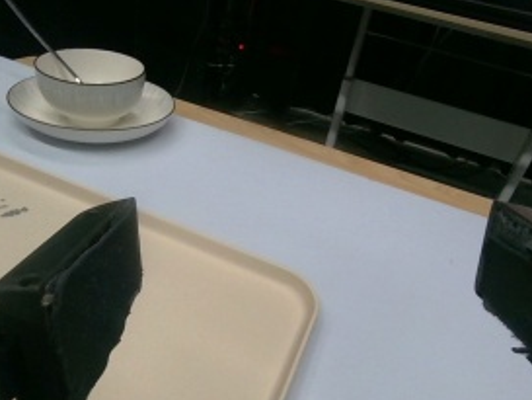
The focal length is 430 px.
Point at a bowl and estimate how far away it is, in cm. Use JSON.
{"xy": [98, 100], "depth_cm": 43.2}
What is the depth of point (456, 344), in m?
0.307
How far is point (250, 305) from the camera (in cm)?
30.2
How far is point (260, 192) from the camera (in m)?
0.436
